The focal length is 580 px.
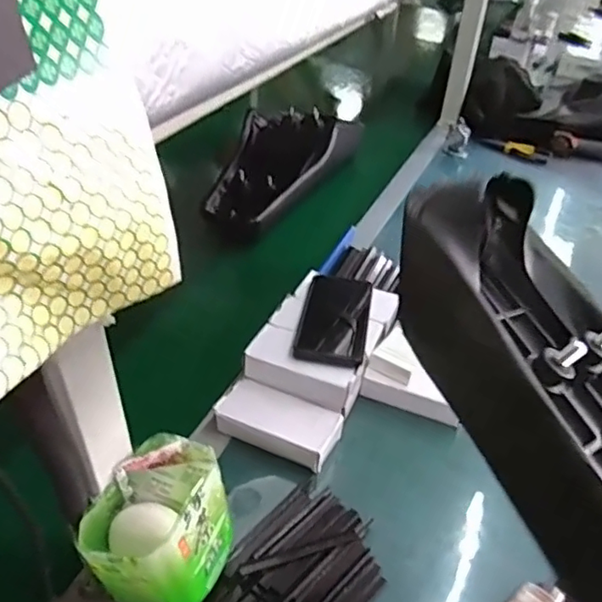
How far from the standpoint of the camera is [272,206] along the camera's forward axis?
95.9 cm

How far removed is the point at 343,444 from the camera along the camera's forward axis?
60.6cm

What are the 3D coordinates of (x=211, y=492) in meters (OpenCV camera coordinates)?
(-0.066, 0.144, 0.406)

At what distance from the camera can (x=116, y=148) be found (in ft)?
1.030

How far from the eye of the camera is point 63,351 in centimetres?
32.5

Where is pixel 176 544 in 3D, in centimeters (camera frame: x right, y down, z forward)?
(-8.4, 16.6, 36.3)

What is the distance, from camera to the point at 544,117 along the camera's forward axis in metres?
1.488

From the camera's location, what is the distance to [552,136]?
140.6cm

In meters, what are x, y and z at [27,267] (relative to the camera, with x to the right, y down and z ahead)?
(-0.127, -0.011, 0.284)

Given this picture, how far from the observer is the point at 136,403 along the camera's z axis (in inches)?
43.14

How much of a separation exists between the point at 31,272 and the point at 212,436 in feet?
1.202

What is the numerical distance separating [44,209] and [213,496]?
0.749 ft

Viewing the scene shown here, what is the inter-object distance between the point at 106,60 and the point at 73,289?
109 millimetres

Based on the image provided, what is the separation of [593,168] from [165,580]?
133.7 centimetres

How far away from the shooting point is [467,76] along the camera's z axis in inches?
59.64

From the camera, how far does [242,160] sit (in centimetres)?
111.9
